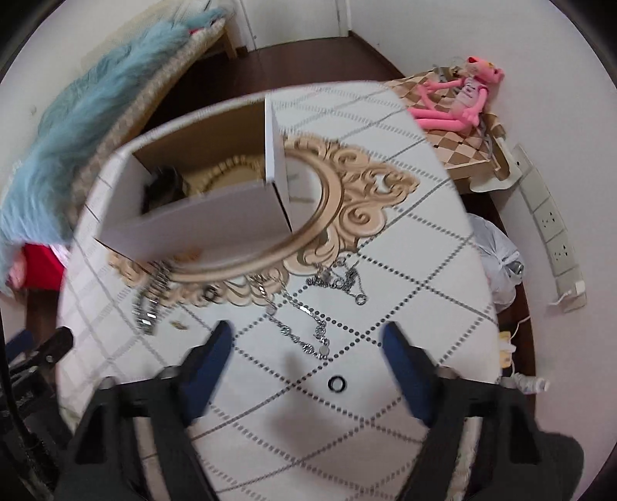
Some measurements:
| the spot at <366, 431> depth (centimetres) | 14.1 |
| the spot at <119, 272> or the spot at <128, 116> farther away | spot at <128, 116> |
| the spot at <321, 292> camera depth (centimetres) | 18.7 |
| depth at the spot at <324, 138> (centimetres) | 25.0 |
